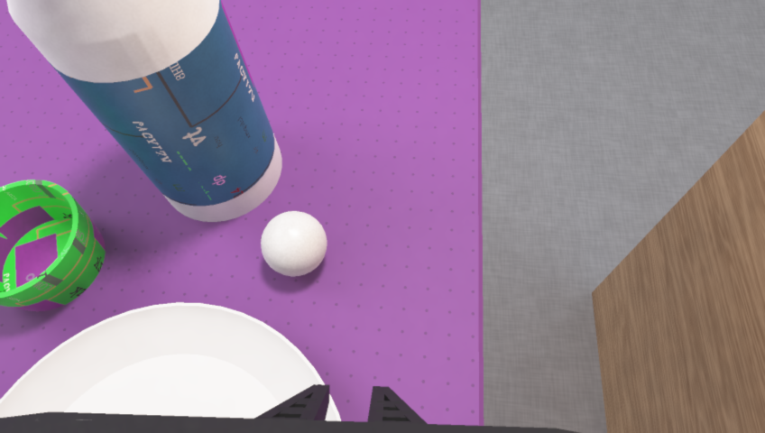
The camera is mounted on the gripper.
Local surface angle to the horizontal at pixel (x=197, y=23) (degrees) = 90
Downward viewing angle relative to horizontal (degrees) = 62
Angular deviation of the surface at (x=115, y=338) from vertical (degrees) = 61
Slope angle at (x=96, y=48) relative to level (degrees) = 90
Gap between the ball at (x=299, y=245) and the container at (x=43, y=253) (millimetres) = 72
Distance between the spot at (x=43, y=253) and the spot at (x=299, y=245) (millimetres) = 123
